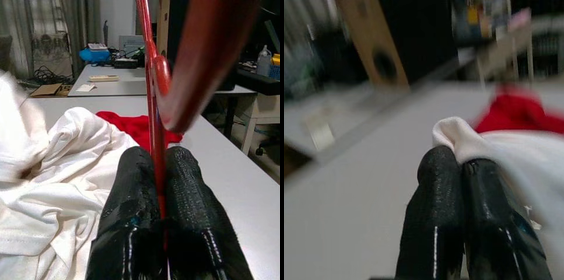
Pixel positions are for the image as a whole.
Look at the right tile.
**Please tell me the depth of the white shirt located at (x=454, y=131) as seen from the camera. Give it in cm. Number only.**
9.5

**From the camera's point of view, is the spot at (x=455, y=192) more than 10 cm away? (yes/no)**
no

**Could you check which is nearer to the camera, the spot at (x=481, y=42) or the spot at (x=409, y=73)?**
spot at (x=409, y=73)

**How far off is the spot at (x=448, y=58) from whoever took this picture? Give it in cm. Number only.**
86.1

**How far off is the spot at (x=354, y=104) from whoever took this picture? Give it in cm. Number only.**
86.4

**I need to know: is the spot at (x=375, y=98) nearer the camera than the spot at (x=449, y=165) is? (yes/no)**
no

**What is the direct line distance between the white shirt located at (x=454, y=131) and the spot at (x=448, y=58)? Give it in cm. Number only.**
82.4

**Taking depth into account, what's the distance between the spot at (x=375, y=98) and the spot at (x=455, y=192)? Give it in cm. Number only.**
82.3

